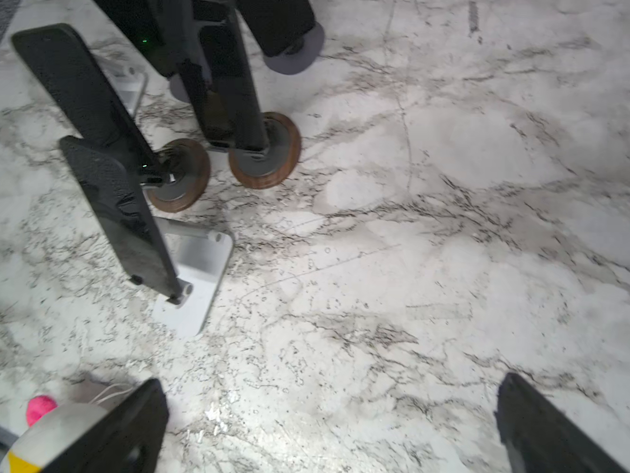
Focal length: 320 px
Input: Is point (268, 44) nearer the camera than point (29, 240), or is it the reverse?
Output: point (268, 44)
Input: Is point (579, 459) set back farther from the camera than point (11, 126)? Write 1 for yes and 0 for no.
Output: 0
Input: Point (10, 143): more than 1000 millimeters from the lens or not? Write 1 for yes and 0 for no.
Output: 0
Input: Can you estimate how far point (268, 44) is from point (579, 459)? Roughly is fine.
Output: 389 millimeters
